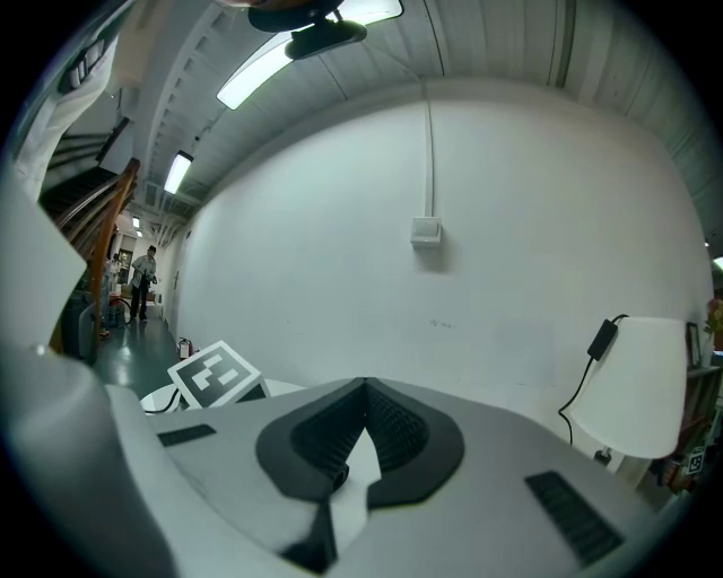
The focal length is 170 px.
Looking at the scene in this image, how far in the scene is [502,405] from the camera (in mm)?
326

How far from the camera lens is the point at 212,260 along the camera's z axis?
3.917ft

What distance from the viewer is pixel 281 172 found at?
0.944m

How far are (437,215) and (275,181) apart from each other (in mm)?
1064

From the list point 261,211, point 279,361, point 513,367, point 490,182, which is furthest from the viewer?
point 261,211

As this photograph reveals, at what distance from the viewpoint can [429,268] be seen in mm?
484

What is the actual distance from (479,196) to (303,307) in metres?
0.744

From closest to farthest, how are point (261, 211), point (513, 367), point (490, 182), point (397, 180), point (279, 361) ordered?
point (513, 367), point (490, 182), point (397, 180), point (279, 361), point (261, 211)

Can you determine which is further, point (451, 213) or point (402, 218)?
point (402, 218)

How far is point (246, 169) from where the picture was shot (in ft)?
4.217

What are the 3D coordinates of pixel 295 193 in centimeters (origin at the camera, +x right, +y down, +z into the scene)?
(-37.2, -52.0, 81.7)

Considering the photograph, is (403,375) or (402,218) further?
(402,218)

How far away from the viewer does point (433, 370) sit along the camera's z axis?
0.428 meters

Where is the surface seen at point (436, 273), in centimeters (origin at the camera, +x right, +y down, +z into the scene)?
(21.1, -4.6, 47.3)

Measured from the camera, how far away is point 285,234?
0.781m

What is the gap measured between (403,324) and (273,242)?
2.470 ft

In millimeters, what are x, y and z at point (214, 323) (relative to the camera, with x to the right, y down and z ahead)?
(-1106, 250, 1010)

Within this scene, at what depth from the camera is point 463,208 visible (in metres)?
0.468

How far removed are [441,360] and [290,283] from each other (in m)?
0.634

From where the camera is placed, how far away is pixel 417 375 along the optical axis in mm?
442

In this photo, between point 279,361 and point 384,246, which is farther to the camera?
point 279,361

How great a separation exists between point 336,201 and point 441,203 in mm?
426

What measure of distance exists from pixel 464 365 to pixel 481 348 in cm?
6.4
